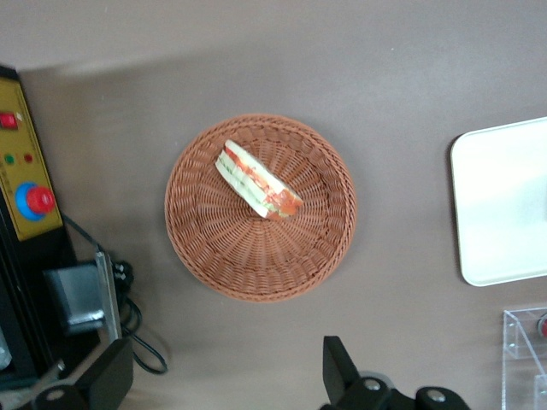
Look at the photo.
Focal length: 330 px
The sandwich vs the round reddish-brown basket at (214, 274): smaller in real life is the sandwich.
Horizontal move in the image needed to bring the red button to the cream tray at (504, 205): right.
To reach the round reddish-brown basket at (214, 274), the red button would have to move horizontally in the image, toward the right.
from the camera's view, the sandwich is, relative to the cream tray at (504, 205), on the left.
The round reddish-brown basket at (214, 274) is the target; the vertical direction the cream tray at (504, 205) needs to travel in the image is down.
The answer for where the sandwich is vertically in the image relative to the round reddish-brown basket at (214, 274) is up.
